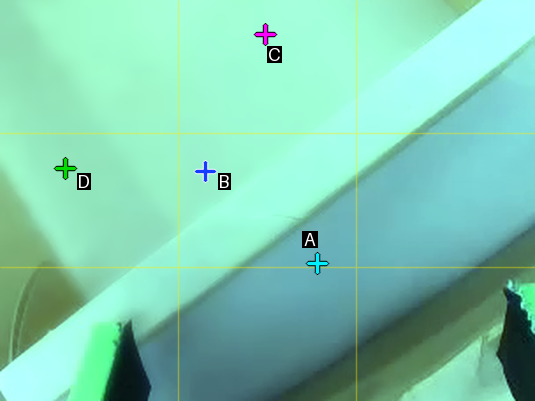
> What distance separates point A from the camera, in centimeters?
24.2 centimeters
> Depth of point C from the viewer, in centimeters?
24.2 centimeters
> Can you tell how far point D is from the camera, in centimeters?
25.4 centimeters
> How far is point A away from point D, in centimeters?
10.9 centimeters
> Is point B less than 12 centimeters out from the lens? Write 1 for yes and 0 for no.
0
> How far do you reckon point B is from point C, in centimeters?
5.8 centimeters
